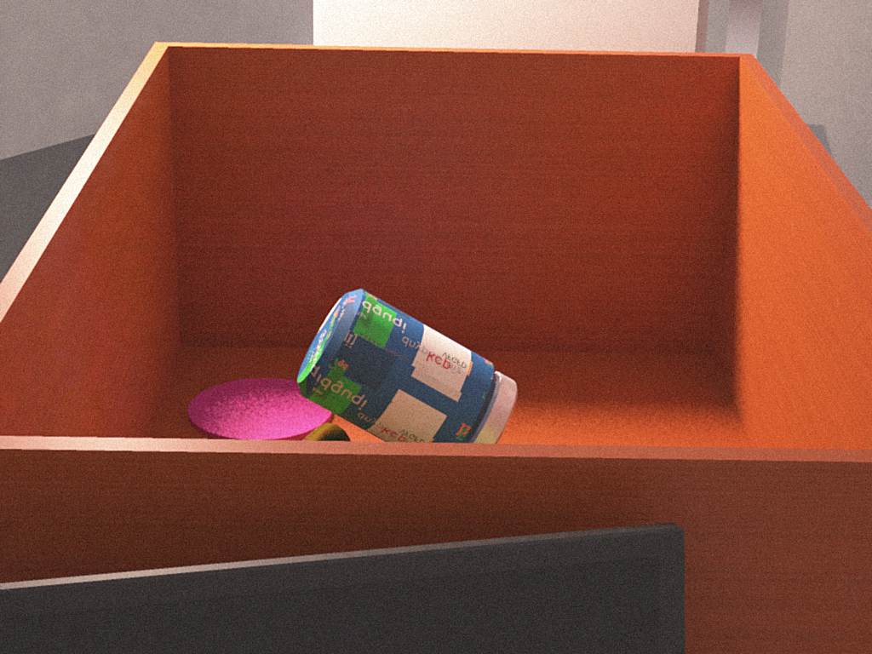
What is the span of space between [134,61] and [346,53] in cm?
408.6

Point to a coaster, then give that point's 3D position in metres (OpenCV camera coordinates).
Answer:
[255,410], at (-0.117, 0.055, 1.094)

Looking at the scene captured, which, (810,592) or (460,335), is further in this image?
(460,335)

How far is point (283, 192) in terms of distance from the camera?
1.156 metres

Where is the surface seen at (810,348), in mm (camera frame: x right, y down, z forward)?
(203, 12, 911)

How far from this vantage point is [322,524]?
0.584 meters

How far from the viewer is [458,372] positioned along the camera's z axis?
98.4cm

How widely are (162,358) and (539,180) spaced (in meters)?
0.283

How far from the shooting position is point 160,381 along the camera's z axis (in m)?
1.108

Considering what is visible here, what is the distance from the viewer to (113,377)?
0.933 m

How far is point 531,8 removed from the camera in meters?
1.257

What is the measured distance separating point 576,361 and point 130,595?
2.311ft

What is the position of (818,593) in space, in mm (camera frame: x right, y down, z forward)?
(136, 95, 596)

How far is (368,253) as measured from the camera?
117.3 cm

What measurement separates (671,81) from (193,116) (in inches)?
12.68

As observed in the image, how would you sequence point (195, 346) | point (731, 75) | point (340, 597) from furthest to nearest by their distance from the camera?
1. point (195, 346)
2. point (731, 75)
3. point (340, 597)

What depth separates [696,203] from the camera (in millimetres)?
1161

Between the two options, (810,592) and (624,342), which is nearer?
(810,592)
